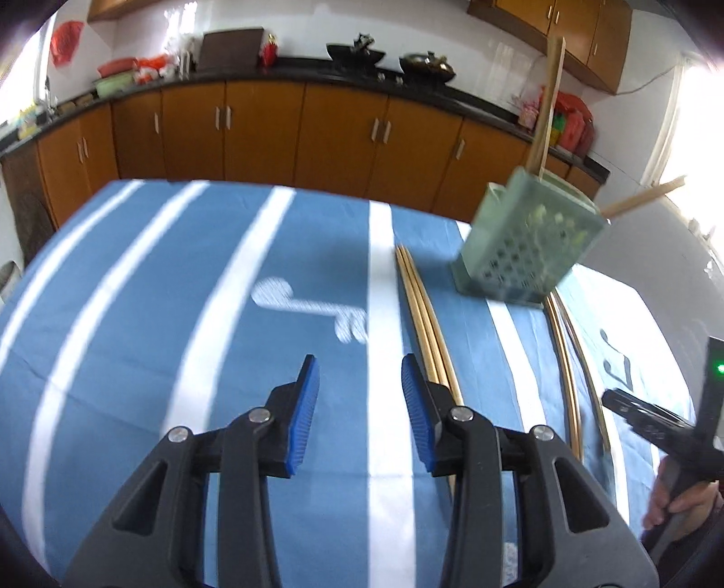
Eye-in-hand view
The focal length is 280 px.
Prompt: Straight-line distance, the surface at <235, 370> to the green perforated utensil holder at <529, 244>? Answer in meters.
Response: Roughly 0.272 m in a straight line.

Prompt: Which has the larger distance to the camera, the green perforated utensil holder at <529, 244> or the surface at <235, 370>?
Response: The green perforated utensil holder at <529, 244> lies farther out.

Prompt: How far into the scene is the table at <135, 316>, counting from the camera? Answer in meters.
Response: Somewhere near 0.174 m.

Prompt: How far is the surface at <468, 455> from the table at <135, 316>? Answer in meters.
Response: It comes to 0.245 m.

